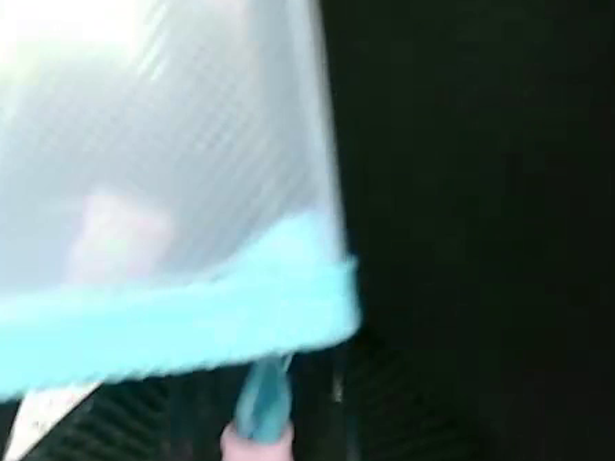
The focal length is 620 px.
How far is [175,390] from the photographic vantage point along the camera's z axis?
108 millimetres

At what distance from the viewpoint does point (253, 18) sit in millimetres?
127

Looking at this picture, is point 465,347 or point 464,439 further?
point 465,347

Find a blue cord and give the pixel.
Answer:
[262, 392]

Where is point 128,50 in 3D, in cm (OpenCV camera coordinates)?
(-3.6, -3.6, 12.4)

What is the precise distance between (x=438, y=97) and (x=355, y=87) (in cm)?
1.8

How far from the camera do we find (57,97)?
124 millimetres

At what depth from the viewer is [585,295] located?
5.78 inches

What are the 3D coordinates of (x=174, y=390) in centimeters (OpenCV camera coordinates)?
(-2.4, 2.8, 10.8)

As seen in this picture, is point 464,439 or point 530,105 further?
point 530,105

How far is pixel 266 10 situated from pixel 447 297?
0.07 metres

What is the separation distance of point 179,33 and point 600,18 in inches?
3.47

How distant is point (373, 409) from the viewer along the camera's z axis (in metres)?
0.10

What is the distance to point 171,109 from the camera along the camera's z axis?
0.418 feet

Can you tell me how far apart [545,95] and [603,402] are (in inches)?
2.89

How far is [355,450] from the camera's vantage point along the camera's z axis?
0.10 m

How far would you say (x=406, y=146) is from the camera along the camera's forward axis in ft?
0.45
